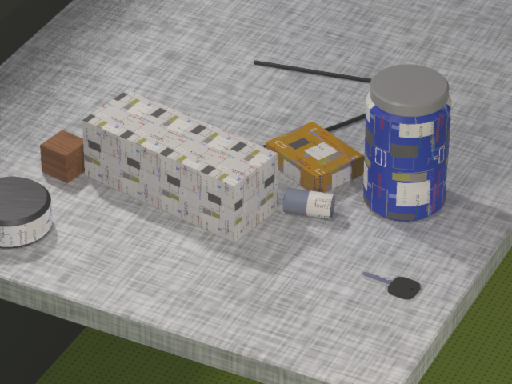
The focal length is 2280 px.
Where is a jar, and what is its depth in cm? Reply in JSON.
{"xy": [406, 142], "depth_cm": 227.5}
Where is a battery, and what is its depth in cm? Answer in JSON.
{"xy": [309, 203], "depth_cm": 232.9}
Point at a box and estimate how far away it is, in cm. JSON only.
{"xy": [181, 165], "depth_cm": 230.1}
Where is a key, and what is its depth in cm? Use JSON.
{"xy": [397, 286], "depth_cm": 224.3}
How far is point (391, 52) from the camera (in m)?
2.608
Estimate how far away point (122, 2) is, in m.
2.700
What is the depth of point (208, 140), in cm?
233.2
